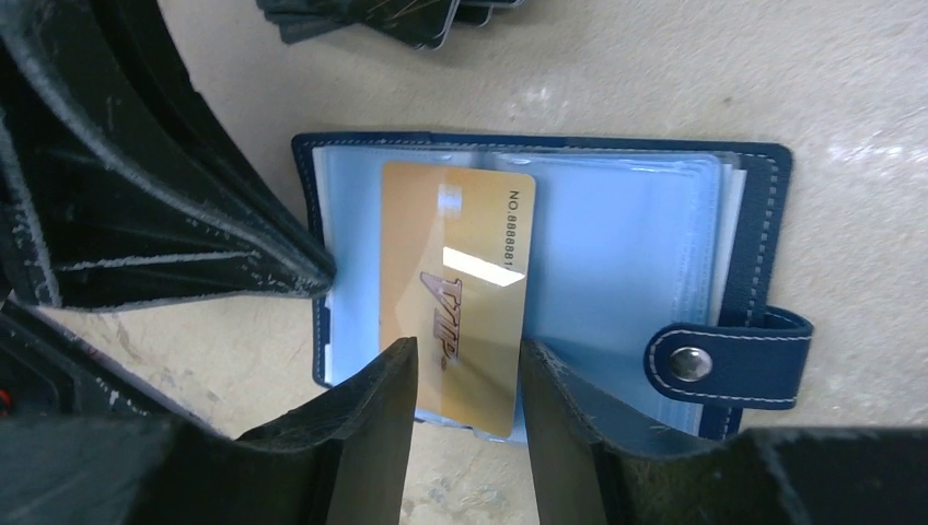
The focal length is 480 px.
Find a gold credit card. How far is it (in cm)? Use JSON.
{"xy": [455, 210], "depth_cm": 15.0}
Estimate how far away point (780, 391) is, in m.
0.123
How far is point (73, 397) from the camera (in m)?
0.298
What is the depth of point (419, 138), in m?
0.159
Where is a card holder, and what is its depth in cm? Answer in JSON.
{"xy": [755, 347], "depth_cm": 12.3}
